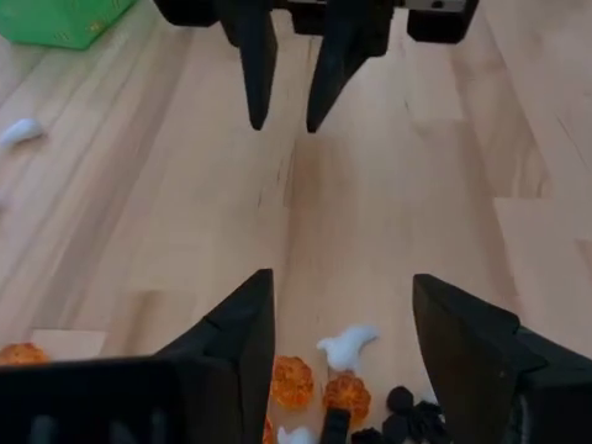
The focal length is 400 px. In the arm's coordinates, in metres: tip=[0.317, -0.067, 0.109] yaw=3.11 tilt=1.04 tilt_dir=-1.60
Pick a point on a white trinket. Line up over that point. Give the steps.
White trinket: pixel (345, 349)
Going straight down, the gripper lands at: (350, 403)
Gap right in the image ≈ -0.002 m
Gap up in the image ≈ 0.026 m
Image right, in the arm's axes = (cos(yaw), sin(yaw)) = (cos(3.11), sin(3.11)) = (-1.000, 0.032)
Image up, in the arm's axes = (-sin(yaw), cos(yaw)) = (-0.032, -1.000)
Move = gap right * image right + gap up * image up = -0.002 * (-1.000, 0.032) + 0.026 * (-0.032, -1.000) = (0.001, -0.026) m
Goal = tip + move = (0.317, -0.067) + (0.001, -0.026) = (0.318, -0.093) m
Distance to move = sqrt(0.001^2 + (-0.026)^2) = 0.026 m
Lined up before moving (within 0.02 m)? 0.026 >= 0.02, so no
